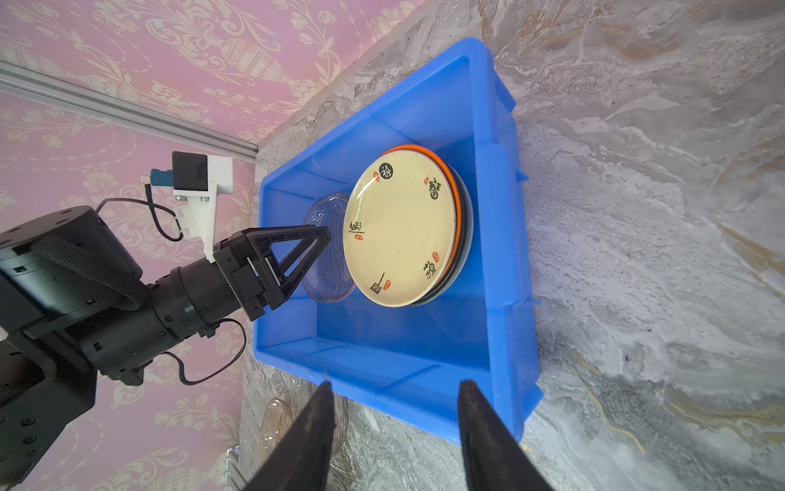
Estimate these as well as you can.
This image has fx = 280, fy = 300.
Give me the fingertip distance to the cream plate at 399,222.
21.7 cm

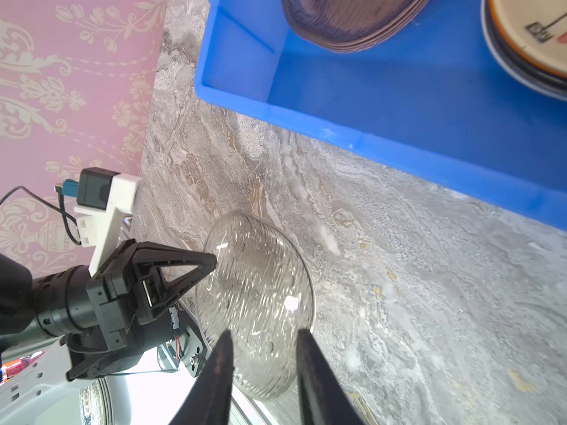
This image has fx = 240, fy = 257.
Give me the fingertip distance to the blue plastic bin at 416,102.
20.8 cm

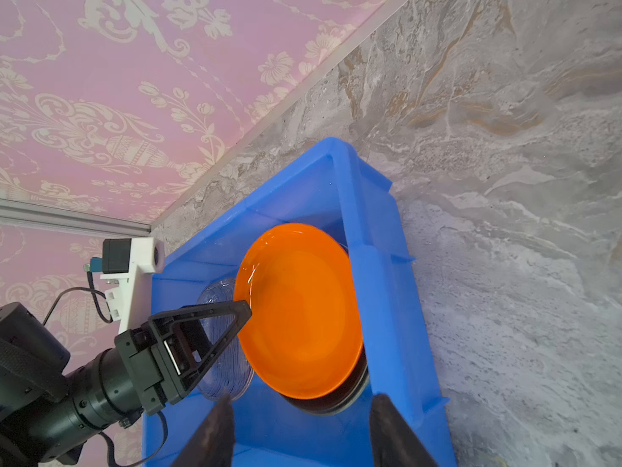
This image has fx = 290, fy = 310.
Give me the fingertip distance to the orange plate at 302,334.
18.4 cm

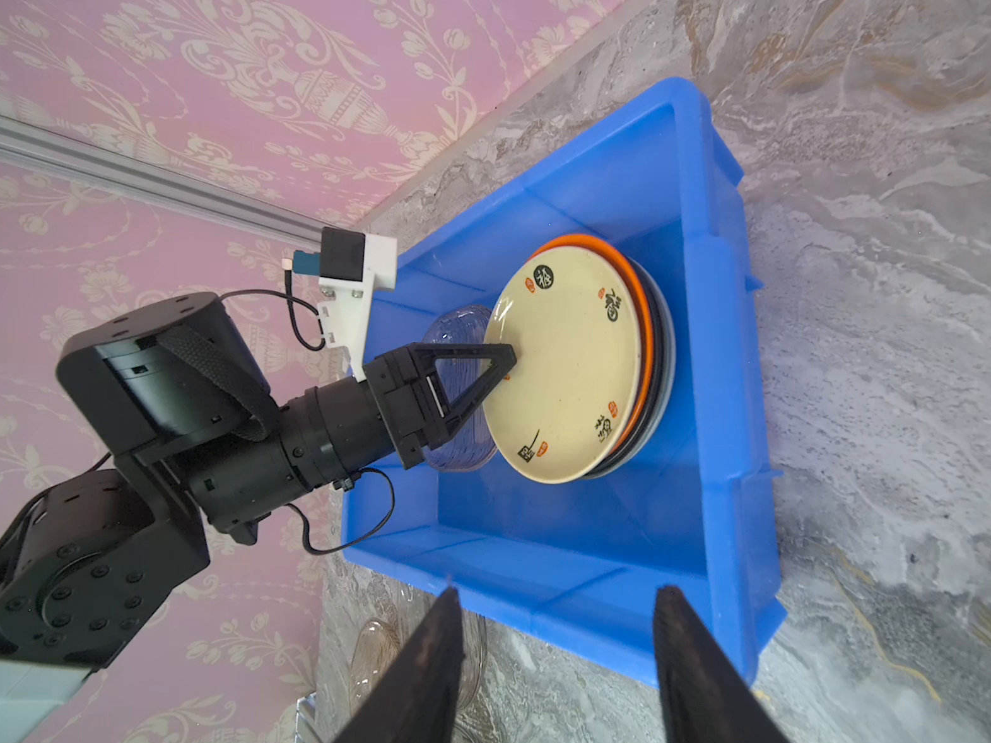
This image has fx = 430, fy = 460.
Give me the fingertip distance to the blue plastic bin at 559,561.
22.4 cm

